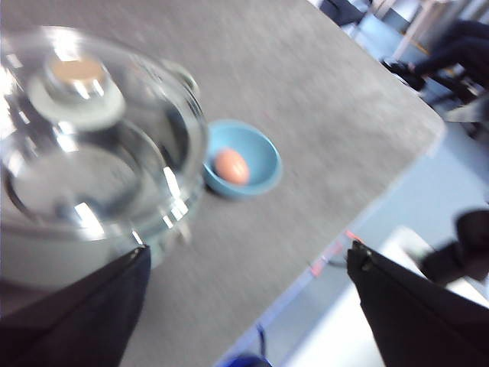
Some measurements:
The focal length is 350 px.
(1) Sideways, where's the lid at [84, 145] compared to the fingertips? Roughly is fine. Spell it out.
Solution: twenty centimetres left
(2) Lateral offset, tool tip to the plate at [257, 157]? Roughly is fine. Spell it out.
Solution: one centimetre right
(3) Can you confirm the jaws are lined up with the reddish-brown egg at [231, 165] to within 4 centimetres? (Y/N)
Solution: N
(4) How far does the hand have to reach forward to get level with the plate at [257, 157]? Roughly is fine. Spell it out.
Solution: thirty-eight centimetres
